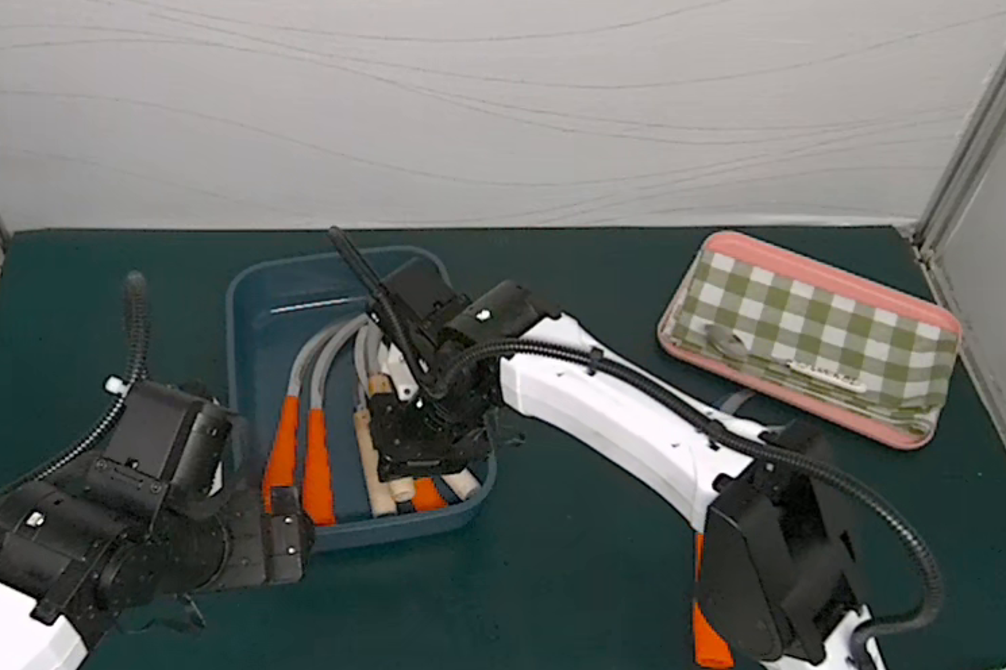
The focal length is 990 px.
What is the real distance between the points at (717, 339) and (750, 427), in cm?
52.1
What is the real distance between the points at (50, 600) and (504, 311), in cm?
35.7
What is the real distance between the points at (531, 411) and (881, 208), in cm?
79.9
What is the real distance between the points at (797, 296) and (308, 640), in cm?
67.7
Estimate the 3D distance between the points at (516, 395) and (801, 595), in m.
0.219
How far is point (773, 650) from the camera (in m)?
0.592
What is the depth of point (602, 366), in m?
0.650
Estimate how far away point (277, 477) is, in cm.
99.7
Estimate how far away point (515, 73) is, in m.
1.114
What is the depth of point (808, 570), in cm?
59.7
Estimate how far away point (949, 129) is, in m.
1.161
